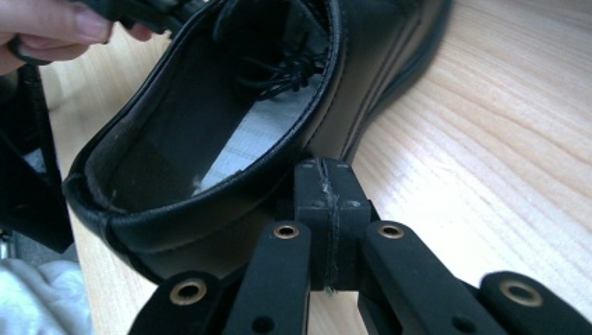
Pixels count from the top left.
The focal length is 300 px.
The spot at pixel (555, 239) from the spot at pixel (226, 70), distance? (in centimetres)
18.3

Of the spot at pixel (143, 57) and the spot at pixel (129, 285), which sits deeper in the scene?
spot at pixel (143, 57)

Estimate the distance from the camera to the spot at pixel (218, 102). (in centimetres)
18.2

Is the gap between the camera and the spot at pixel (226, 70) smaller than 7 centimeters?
no

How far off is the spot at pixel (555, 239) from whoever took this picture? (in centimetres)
13.1

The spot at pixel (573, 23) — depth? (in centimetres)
17.8

